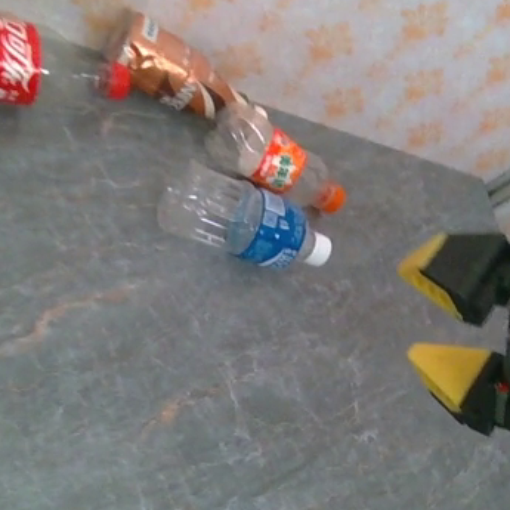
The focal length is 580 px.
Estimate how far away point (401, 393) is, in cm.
59.2
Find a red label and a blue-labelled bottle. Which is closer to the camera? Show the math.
Red label: at (6, 40), depth ≈ 41.2 cm
Blue-labelled bottle: at (213, 209), depth ≈ 47.9 cm
Depths: 41.2 < 47.9
Answer: red label
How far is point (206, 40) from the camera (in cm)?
56.1
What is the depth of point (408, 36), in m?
0.593
